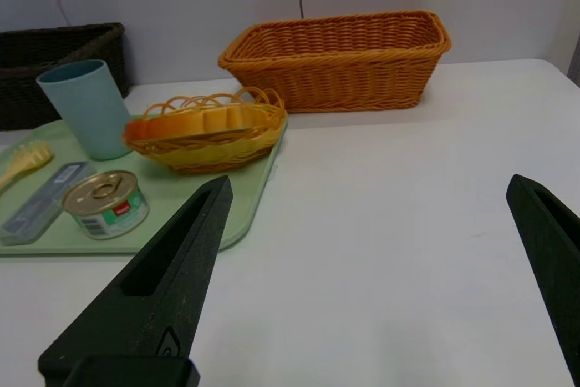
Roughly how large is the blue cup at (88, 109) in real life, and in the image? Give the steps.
Actual size ≈ 12.1 cm
Edge pixels: (67, 63), (111, 158)
Size in pixels = √((111 − 67)² + (158 − 63)²) = 105 px
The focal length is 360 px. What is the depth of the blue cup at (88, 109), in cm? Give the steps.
Depth = focal length × actual size ÷ size in pixels = 360 × 12.1 ÷ 105 = 41.5 cm
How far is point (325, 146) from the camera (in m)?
0.435
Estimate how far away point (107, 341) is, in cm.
6.2
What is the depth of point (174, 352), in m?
0.076
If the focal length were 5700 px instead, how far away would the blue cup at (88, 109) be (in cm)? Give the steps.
Depth = focal length × actual size ÷ size in pixels = 5700 × 12.1 ÷ 105 = 656.9 cm
